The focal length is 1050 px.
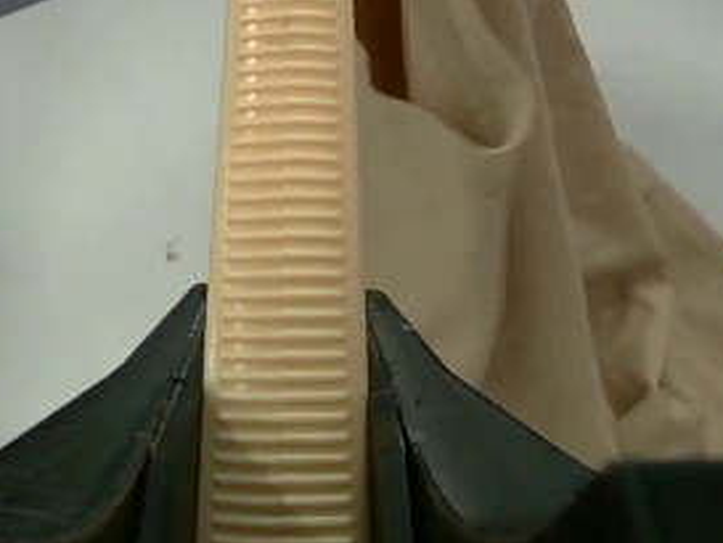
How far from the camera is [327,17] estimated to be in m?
0.113

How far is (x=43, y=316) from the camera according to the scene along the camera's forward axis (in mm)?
569

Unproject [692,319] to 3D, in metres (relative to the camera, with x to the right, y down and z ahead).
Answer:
(0.156, 0.021, 0.509)

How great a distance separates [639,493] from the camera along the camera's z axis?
0.041 metres

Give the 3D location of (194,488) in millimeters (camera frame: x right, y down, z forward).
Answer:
(-16, 21, 104)

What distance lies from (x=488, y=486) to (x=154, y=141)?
59.0 cm

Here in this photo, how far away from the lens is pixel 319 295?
0.106m

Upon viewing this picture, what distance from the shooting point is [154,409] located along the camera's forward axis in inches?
3.85

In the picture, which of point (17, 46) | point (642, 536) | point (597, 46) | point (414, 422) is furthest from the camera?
point (17, 46)

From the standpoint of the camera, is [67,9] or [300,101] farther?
[67,9]

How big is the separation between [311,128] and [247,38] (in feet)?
0.041

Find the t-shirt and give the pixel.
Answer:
(560,221)

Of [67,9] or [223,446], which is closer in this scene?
[223,446]

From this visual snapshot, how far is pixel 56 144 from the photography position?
2.143 feet

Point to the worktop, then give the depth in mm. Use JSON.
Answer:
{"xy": [86, 141], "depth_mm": 652}

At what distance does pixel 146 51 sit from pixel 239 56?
62.0 centimetres

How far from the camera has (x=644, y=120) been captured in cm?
61.5

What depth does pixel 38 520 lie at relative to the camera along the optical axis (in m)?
0.069
